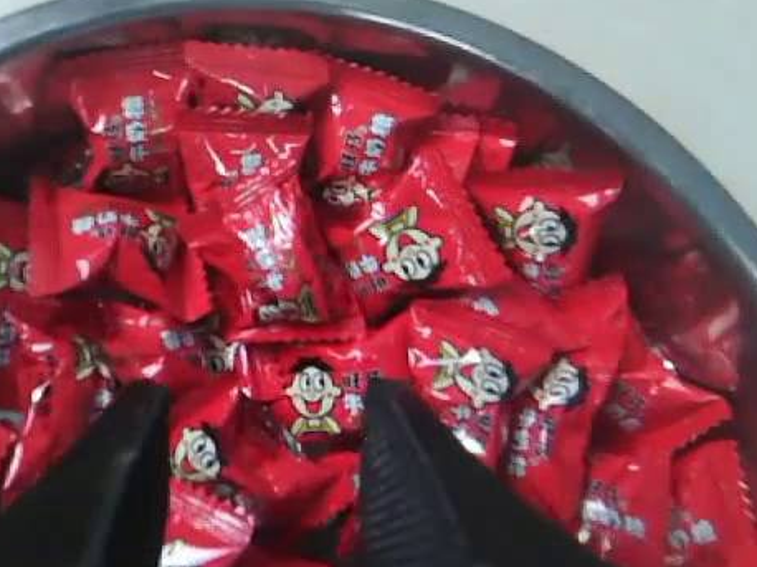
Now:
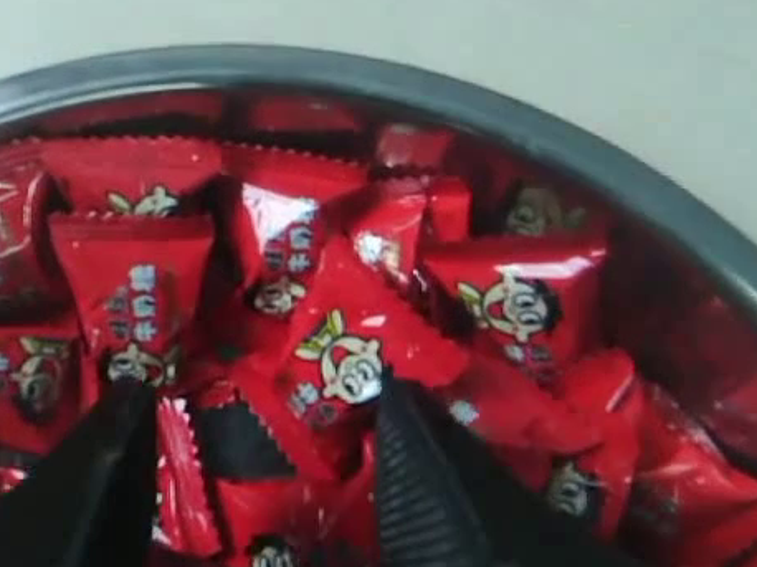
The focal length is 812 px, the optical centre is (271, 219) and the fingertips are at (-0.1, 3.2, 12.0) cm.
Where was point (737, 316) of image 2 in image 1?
[715, 262]
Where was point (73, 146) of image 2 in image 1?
[214, 48]
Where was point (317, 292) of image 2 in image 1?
[401, 189]
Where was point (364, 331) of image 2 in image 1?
[431, 228]
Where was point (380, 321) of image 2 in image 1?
[448, 222]
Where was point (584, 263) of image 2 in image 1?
[601, 201]
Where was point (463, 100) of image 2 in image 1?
[525, 55]
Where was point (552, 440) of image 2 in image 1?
[554, 340]
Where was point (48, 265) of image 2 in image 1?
[176, 148]
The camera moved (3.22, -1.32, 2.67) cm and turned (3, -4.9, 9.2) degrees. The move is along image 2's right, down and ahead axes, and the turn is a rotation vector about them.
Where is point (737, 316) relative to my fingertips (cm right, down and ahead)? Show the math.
Match in image 1: (715, 262)
Lens distortion: small
With the camera's turn undone = (715, 262) rotated by (-3, 4.9, -9.2) degrees = (815, 227)
Disparity in y = 227 - 316 = -89 px
Pixels from centre = 227 - 219 = 8 px
Depth = (focal length * move down - pixels from centre * move ahead) / disparity = (812 * (-1.32) - 8 * 2.67) / (-89) = (-1071.84 - 21.36) / (-89) = -1093.2 / (-89) = 12.3 cm
Right of the camera = (x - centre x) * depth / focal length = (737 - 271) * 12.3 / 812 = 7.1 cm
Down from the camera = (y - centre y) * depth / focal length = (316 - 219) * 12.3 / 812 = 1.5 cm
Offset = (right, down, depth) - fingertips = (7.1, 1.5, 12.3) - (-0.1, 3.2, 12.0) = (7.2, -1.7, 0.3) cm
Between the fingers? no
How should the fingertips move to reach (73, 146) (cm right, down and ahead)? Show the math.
Match in image 1: (214, 48)
Lens distortion: small
With the camera's turn undone = (214, 48) rotated by (-3, 4.9, -9.2) degrees = (261, 98)
Disparity in x = 261 - 73 = 188 px
Pixels from centre = 261 - 271 = -10 px
Depth = (focal length * move right - pixels from centre * move ahead) / disparity = (812 * 3.22 - (-10) * 2.67) / 188 = (2614.64 - (-26.7)) / 188 = 2641.34 / 188 = 14.0 cm
Right of the camera = (x - centre x) * depth / focal length = (73 - 271) * 14.0 / 812 = -3.4 cm
Down from the camera = (y - centre y) * depth / focal length = (146 - 219) * 14.0 / 812 = -1.3 cm
Offset = (right, down, depth) - fingertips = (-3.4, -1.3, 14.0) - (-0.1, 3.2, 12.0) = (-3.3, -4.5, 2.0) cm
Between the fingers? no
